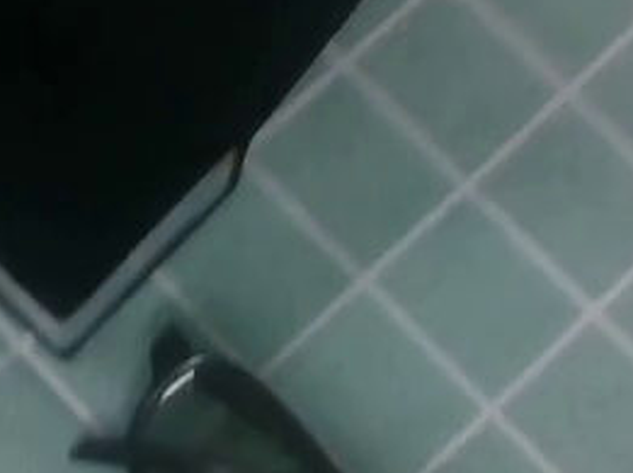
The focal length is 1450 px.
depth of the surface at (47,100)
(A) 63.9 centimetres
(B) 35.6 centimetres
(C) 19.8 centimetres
(B)
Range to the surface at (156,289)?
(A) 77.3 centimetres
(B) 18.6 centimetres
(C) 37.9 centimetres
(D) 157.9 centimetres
(C)
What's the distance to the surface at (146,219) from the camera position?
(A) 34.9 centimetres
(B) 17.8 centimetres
(A)
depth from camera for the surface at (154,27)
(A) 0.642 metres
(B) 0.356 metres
(B)
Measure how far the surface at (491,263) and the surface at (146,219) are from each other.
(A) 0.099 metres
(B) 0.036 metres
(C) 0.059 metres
(A)
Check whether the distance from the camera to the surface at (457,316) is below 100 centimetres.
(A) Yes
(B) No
(A)
